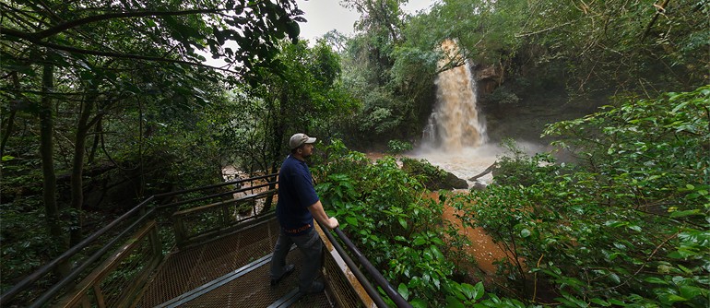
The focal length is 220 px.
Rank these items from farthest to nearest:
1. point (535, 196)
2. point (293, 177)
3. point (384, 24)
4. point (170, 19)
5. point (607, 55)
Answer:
point (384, 24) > point (607, 55) > point (535, 196) > point (293, 177) > point (170, 19)

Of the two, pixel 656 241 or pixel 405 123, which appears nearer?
pixel 656 241

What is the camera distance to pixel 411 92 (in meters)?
15.7

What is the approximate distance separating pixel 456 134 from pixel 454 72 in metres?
4.34

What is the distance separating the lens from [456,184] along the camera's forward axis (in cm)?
930

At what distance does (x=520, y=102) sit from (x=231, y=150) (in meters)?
16.7

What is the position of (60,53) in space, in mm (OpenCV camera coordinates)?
(-1840, -631, 1356)

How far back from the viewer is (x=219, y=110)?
4703mm

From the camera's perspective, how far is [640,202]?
9.55 feet

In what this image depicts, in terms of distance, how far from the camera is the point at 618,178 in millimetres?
2459

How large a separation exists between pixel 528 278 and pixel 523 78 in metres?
13.9

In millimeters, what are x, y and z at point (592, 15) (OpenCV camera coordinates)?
(4788, -2799, 4379)

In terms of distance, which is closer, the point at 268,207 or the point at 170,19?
the point at 170,19

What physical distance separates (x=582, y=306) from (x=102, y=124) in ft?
27.4

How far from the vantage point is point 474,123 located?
14.9 m

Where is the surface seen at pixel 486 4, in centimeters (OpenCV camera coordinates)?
(630, -719, 1041)

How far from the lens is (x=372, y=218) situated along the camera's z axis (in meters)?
2.95

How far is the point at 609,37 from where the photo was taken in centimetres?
499

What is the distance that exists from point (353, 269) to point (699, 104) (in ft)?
10.8

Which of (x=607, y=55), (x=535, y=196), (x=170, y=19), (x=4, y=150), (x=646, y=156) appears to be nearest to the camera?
(x=170, y=19)

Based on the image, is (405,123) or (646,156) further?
(405,123)

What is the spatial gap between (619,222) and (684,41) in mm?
5375

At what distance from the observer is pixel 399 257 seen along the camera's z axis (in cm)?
214
